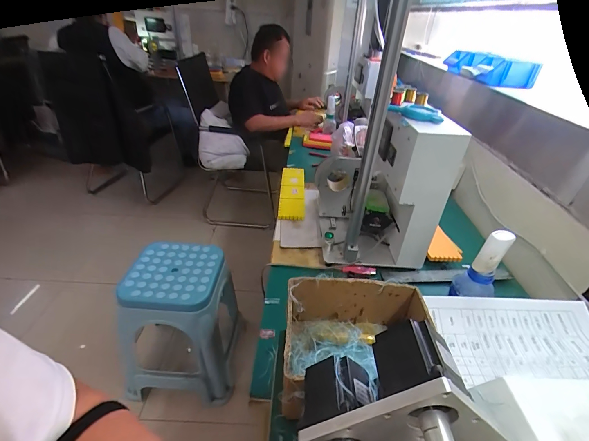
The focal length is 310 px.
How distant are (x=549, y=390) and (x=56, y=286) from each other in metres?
1.958

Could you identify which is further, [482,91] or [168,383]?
[482,91]

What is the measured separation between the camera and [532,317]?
0.501 m

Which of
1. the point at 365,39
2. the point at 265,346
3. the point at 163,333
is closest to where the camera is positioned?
the point at 265,346

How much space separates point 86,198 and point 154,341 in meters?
1.618

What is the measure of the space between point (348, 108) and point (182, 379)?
132.6 cm

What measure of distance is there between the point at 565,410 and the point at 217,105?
2124 mm

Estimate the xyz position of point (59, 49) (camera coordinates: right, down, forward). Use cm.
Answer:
(-135.4, -99.0, 178.9)

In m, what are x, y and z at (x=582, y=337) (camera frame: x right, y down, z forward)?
(0.439, 0.179, 0.472)

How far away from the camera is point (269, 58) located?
1526mm

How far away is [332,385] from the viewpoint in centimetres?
27.1

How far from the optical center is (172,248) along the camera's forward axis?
108.7 cm

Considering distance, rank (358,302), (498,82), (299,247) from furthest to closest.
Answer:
(498,82) → (299,247) → (358,302)

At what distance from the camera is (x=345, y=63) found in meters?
2.017

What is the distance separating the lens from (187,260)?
103.7cm

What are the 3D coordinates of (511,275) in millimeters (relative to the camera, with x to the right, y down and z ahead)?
(515, 130, 735)

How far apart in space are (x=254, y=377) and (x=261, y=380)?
21 millimetres

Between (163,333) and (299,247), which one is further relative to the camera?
(163,333)

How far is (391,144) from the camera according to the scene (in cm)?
69.8

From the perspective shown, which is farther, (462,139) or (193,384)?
(193,384)

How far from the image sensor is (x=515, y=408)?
28.6 cm

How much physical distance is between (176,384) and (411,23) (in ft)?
6.347

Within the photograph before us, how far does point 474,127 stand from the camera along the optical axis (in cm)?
144.7
